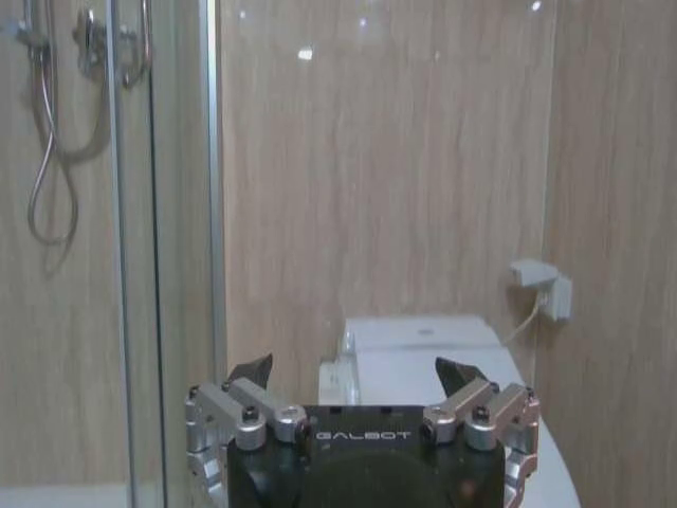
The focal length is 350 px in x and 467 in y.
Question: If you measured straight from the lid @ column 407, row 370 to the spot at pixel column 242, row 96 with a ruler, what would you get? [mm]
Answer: 764 millimeters

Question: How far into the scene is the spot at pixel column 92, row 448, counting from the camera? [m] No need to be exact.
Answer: 1.09 meters

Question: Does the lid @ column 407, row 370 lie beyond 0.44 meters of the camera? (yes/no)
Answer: Yes

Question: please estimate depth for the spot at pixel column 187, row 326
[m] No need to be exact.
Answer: 1.00 meters

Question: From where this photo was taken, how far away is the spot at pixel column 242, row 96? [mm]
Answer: 1035 millimeters

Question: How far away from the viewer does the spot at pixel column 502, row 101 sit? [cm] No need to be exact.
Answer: 108 centimeters

